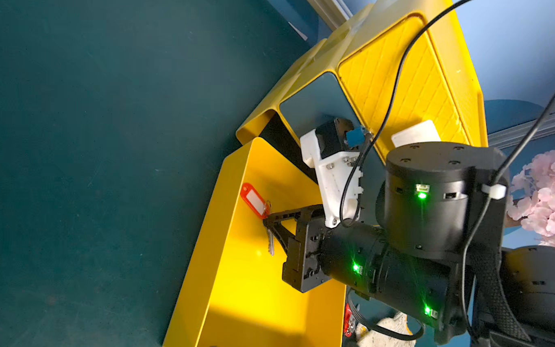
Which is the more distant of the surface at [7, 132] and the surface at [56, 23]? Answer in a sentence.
Checking the surface at [7, 132] against the surface at [56, 23], the farther from the camera turns out to be the surface at [56, 23].
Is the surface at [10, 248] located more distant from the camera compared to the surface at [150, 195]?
no
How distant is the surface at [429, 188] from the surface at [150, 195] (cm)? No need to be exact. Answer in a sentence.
distance from the surface at [150, 195] to the surface at [429, 188] is roughly 22 cm
